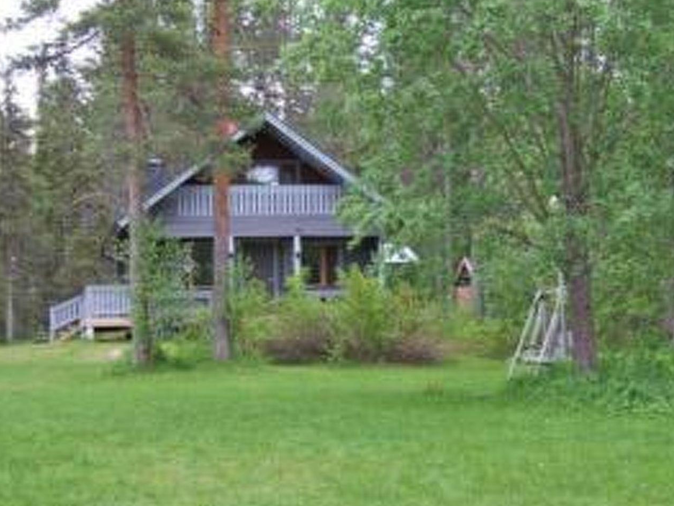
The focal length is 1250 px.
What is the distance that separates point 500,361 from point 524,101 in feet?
37.0

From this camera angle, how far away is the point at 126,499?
361 inches

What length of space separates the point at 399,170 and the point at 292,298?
10174 mm

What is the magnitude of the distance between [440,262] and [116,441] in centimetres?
644

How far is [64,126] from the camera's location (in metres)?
49.2

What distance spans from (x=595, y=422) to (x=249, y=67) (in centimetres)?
1369

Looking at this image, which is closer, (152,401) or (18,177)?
(152,401)

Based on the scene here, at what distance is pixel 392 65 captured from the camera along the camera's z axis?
15.8m

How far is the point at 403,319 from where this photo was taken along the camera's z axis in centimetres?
2540

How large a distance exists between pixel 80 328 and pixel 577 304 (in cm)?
2422

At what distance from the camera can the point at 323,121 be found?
690 inches

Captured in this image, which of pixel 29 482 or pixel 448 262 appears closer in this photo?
pixel 29 482

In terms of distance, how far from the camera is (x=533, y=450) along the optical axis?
36.4 feet

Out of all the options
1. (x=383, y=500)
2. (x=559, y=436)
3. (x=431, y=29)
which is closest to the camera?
(x=383, y=500)

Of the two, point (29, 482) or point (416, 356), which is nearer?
point (29, 482)

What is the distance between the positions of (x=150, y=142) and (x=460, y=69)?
9.09m

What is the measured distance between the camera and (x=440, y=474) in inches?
393

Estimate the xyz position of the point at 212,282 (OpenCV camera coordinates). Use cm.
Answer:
(-327, 77, 3282)

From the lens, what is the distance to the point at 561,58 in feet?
53.4

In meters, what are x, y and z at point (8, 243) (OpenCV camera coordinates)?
(-12.77, -0.35, 48.83)

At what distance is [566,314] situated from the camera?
19765mm

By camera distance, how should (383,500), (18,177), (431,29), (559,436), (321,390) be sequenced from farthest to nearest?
1. (18,177)
2. (321,390)
3. (431,29)
4. (559,436)
5. (383,500)

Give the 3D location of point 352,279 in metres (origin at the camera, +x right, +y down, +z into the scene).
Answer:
(0.32, 0.54, 25.62)
